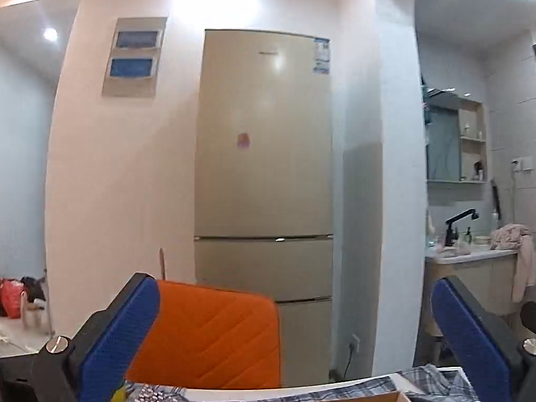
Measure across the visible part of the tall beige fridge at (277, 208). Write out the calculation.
True size ≈ 50.7 cm
Opposite edges: (195, 208), (331, 208)
Size in the image = 331 − 195 = 136 px
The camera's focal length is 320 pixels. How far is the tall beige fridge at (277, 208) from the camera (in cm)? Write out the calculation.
Depth = focal length × true size ÷ size in the image = 320 × 50.7 ÷ 136 = 119.3 cm
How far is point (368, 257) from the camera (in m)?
1.455
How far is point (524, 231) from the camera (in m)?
1.589
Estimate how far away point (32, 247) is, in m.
2.485
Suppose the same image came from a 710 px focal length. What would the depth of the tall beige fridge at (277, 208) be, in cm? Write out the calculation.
Depth = focal length × true size ÷ size in the image = 710 × 50.7 ÷ 136 = 264.7 cm
